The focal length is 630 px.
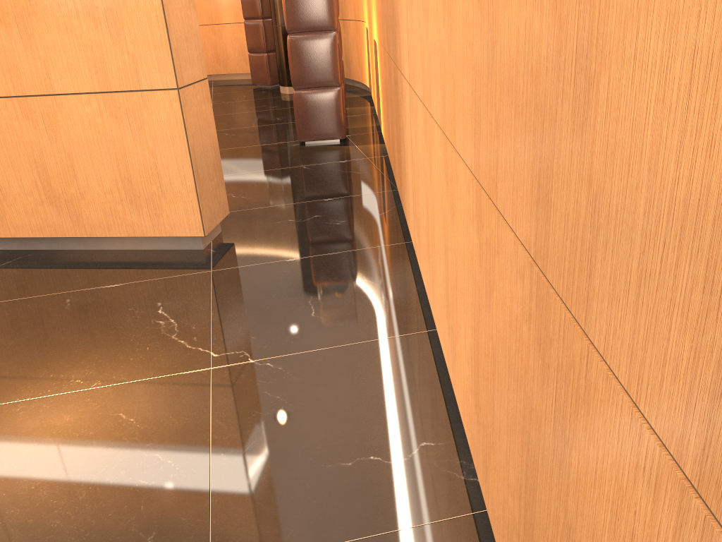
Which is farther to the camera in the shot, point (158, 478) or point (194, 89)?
point (194, 89)

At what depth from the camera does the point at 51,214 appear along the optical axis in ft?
12.2

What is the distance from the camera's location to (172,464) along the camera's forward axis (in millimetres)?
2014

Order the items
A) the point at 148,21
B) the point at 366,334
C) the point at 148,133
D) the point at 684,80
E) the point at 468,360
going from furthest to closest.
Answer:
the point at 148,133, the point at 148,21, the point at 366,334, the point at 468,360, the point at 684,80

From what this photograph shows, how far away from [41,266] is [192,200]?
99 centimetres

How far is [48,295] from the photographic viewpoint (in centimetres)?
327

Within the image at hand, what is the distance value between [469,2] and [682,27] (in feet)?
3.09

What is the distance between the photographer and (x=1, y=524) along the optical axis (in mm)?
1824

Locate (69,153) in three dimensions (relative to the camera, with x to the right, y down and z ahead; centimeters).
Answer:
(-164, -66, 353)

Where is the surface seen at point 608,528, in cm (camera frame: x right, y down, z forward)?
(30, 31, 76)

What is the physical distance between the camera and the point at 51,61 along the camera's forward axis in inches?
131

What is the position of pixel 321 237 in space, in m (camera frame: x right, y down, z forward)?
(-0.24, -0.20, 3.76)

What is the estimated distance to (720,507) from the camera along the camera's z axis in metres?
0.51

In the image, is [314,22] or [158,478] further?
[314,22]

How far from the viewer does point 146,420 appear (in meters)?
2.23

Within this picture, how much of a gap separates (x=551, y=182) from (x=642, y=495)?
43 centimetres

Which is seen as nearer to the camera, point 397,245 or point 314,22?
point 397,245

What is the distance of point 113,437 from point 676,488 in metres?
1.99

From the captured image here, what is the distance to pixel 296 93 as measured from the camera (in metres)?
5.83

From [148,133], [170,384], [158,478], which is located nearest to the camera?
[158,478]

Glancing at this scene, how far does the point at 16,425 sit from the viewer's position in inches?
89.0

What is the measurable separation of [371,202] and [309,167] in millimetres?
1155

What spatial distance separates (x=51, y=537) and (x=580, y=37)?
1843 millimetres
